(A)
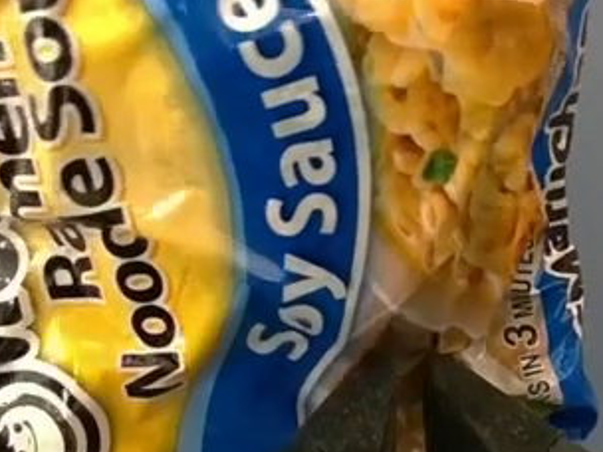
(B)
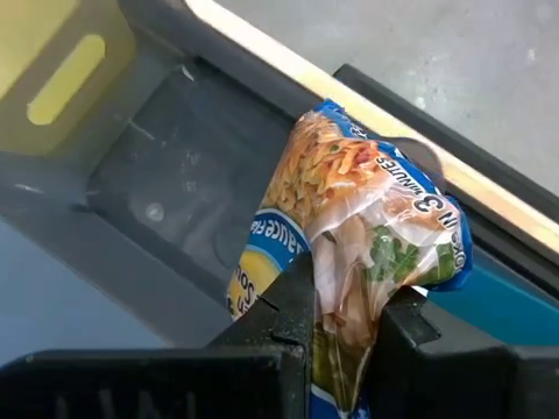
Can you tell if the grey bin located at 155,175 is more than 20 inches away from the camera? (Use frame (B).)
no
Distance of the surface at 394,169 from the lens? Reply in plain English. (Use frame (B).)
Roughly 3.8 inches from the viewpoint.
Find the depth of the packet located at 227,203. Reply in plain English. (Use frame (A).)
It's 3.3 inches away.
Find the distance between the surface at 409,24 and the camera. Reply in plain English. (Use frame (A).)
That's 3.1 inches.
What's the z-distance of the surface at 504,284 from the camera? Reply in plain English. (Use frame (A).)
Roughly 3.7 inches.
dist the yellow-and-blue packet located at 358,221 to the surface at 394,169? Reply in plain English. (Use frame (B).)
Around 0.8 inches, point to point.
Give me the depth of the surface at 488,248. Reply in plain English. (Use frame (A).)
That's 3.6 inches.
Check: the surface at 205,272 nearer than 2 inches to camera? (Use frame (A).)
no
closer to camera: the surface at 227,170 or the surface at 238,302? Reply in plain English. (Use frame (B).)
That's the surface at 238,302.
